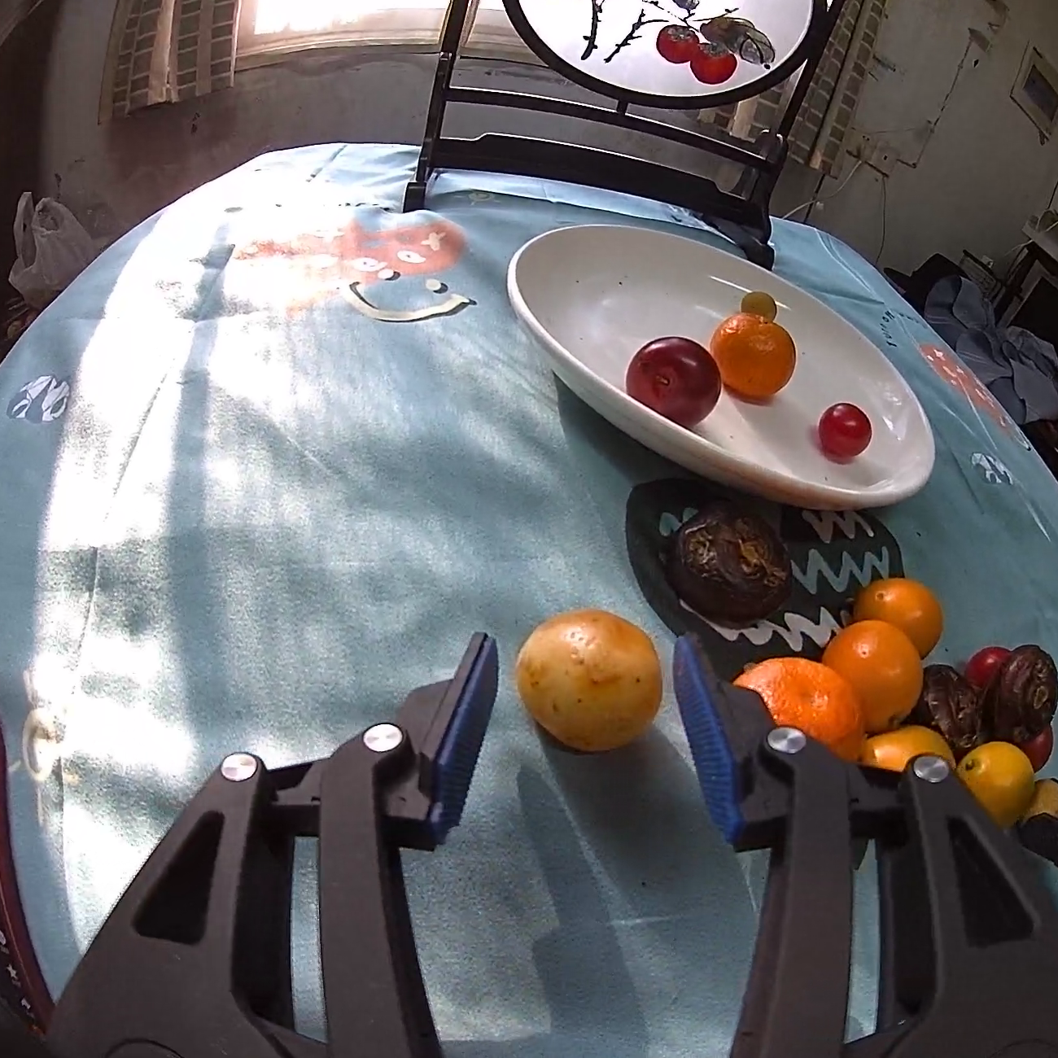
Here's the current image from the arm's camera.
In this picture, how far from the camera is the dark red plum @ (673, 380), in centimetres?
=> I'd estimate 19.1 centimetres.
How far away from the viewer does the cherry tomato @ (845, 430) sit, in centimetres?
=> Somewhere near 22.5 centimetres.
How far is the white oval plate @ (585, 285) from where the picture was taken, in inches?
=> 11.3 inches or so.
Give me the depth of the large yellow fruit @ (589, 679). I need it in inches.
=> 4.4 inches, roughly.
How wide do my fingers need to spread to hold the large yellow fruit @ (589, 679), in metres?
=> Somewhere near 0.036 metres.
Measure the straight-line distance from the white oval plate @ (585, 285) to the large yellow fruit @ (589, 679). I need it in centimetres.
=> I'd say 25.3 centimetres.
